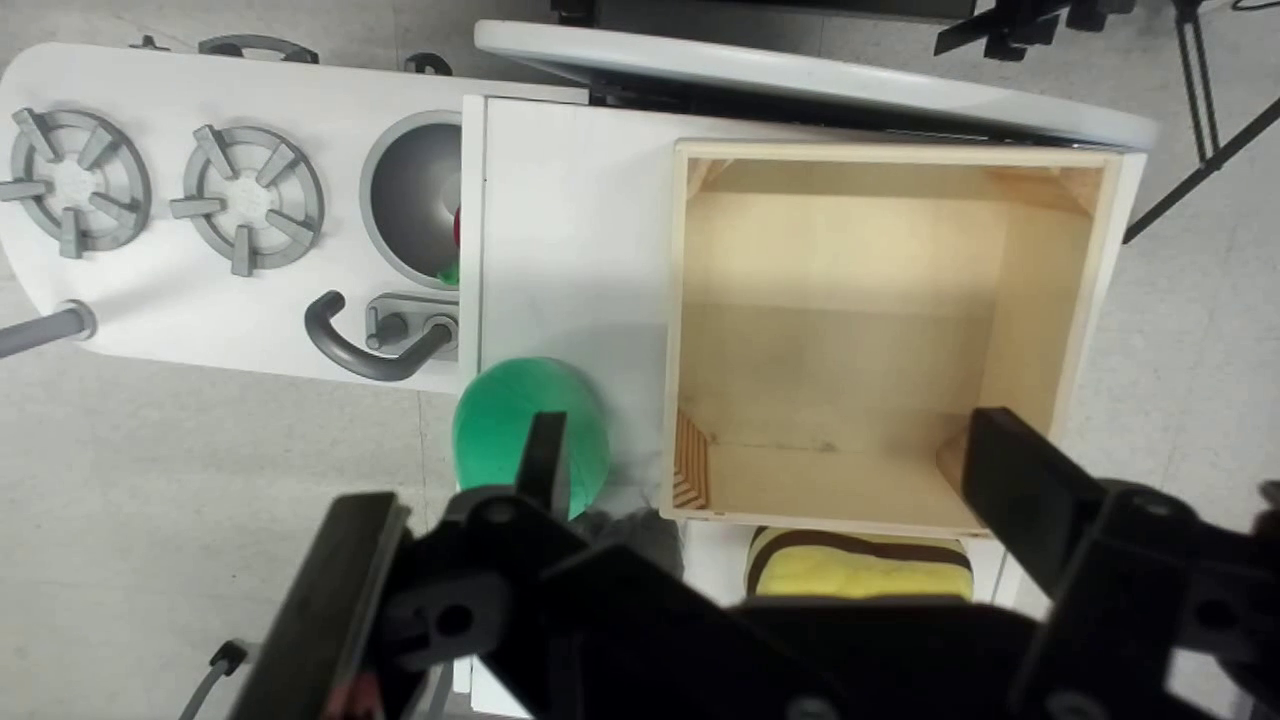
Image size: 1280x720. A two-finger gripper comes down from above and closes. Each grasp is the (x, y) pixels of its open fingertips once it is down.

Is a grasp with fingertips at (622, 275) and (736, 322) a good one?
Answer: Yes

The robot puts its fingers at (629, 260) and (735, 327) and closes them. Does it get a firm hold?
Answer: Yes

